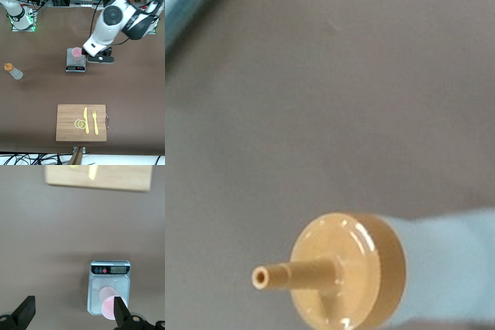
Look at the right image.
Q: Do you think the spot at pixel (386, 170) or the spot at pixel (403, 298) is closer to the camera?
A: the spot at pixel (403, 298)
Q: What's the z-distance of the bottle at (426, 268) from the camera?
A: approximately 300 mm
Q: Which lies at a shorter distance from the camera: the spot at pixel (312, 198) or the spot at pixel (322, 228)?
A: the spot at pixel (322, 228)
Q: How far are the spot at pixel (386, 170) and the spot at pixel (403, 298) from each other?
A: approximately 195 mm
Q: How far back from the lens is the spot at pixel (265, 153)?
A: approximately 564 mm
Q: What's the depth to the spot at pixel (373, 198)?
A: approximately 482 mm
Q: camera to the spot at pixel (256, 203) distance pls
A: approximately 564 mm
